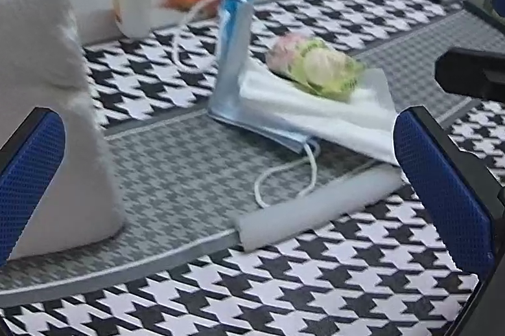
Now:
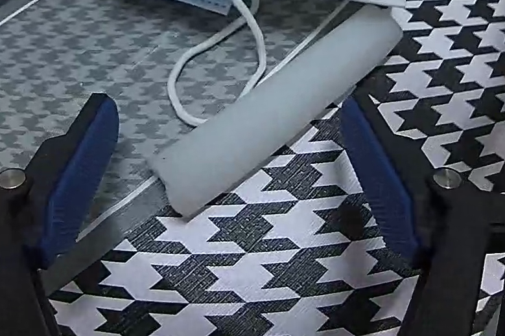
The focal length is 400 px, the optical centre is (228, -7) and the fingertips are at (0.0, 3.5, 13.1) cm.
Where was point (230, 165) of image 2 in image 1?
[278, 230]
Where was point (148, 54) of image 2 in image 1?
[247, 165]
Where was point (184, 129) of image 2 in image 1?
[257, 208]
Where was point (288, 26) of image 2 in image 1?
[334, 167]
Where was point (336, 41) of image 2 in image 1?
[359, 180]
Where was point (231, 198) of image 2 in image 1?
[273, 249]
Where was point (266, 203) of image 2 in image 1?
[292, 256]
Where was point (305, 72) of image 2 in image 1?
[335, 194]
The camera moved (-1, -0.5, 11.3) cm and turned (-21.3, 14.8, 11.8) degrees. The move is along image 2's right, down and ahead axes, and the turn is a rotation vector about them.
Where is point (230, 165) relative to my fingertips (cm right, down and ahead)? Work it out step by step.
In image 1: (278, 230)
Lens distortion: too large to triangulate
Depth ≈ 11.8 cm
Right of the camera ≈ 0.1 cm
Down from the camera ≈ 5.4 cm
Offset = (right, down, depth) - fingertips = (0.1, 5.4, 11.8) - (0.0, 3.5, 13.1) = (0.1, 1.9, -1.3) cm
Would closing now pinch that exact spot? maybe
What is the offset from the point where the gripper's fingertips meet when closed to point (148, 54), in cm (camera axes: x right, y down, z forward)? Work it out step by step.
In image 1: (247, 165)
Lens distortion: too large to triangulate
Depth ≈ 15.6 cm
Right of the camera = (x - centre x) · depth / focal length = (148 - 228) · 15.6 / 400 = -3.1 cm
Down from the camera = (y - centre y) · depth / focal length = (54 - (-7)) · 15.6 / 400 = 2.4 cm
Offset = (right, down, depth) - fingertips = (-3.1, 2.4, 15.6) - (0.0, 3.5, 13.1) = (-3.1, -1.1, 2.5) cm
Would closing now pinch that exact spot? no
